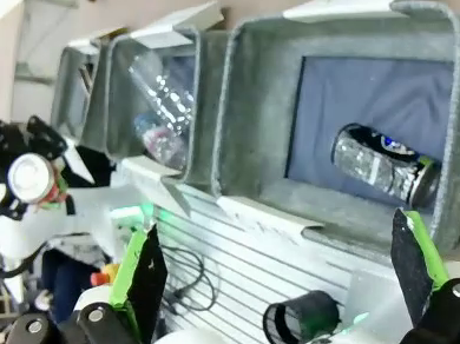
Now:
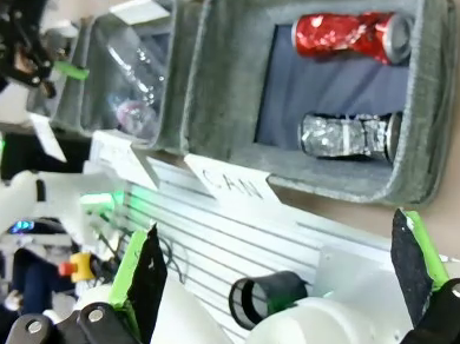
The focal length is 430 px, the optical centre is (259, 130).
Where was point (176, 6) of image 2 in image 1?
[199, 39]
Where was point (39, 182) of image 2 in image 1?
[68, 196]
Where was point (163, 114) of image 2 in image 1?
[192, 151]
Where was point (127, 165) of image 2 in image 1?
[157, 194]
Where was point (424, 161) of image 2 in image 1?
[457, 218]
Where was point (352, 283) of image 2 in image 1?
[382, 307]
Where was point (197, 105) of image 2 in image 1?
[227, 145]
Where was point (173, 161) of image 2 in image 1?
[203, 187]
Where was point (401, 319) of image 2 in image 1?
out of view
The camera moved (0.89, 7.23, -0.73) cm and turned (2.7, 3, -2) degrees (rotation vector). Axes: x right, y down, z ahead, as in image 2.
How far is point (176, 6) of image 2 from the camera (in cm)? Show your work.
Match in image 1: (199, 39)
Lens distortion: too large to triangulate
Depth by eye ~ 56.1 cm
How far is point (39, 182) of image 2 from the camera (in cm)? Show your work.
Match in image 1: (68, 196)
Lens distortion: too large to triangulate
Depth by eye ~ 97.9 cm
